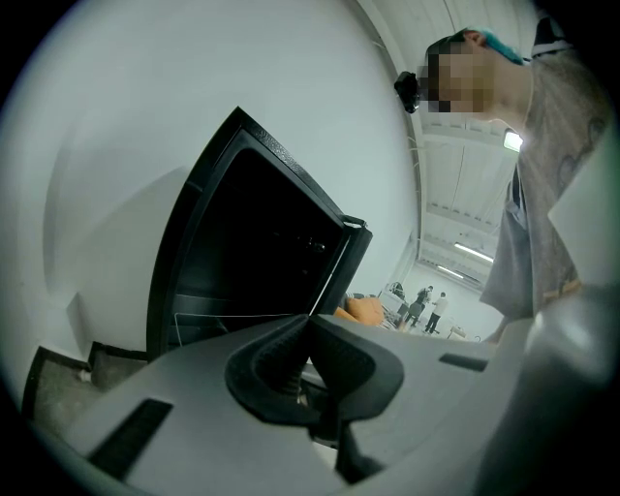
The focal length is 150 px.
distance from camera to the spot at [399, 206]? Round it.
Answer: 177 centimeters
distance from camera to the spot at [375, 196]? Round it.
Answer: 120 centimeters
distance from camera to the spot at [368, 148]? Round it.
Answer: 90 centimeters
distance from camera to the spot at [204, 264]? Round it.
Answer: 41 centimeters
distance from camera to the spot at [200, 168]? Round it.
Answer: 13 centimeters
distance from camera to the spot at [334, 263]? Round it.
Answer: 39 centimeters
